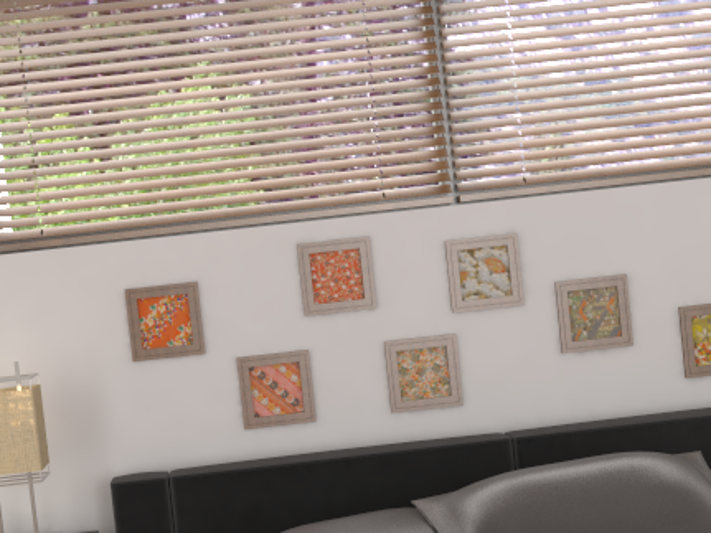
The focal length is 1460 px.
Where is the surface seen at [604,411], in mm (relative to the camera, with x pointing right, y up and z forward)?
(694, -407, 4117)

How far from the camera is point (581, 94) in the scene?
4468 mm

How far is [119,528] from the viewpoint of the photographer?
380 cm

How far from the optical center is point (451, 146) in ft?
14.4

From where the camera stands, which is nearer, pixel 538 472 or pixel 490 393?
pixel 538 472

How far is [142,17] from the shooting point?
168 inches

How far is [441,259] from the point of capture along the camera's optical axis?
408 cm

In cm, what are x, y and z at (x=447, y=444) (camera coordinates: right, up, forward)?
(25, -47, 389)

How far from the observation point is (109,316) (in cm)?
398

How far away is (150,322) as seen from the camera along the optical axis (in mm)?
3993

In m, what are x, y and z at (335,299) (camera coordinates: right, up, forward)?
(-0.06, -0.09, 4.05)

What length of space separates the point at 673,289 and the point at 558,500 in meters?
1.02

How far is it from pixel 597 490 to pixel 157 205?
1.62m

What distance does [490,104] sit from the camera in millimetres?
4440

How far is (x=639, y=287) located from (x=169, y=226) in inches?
53.2

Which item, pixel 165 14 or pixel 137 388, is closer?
pixel 137 388

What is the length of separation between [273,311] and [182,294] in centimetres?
25

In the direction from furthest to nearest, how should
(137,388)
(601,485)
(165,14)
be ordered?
1. (165,14)
2. (137,388)
3. (601,485)

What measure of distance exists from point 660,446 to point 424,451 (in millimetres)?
632

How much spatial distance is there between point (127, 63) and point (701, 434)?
1.93 meters

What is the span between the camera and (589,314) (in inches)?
162

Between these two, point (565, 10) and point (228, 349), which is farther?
point (565, 10)

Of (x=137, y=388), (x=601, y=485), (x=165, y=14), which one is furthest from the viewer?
(x=165, y=14)
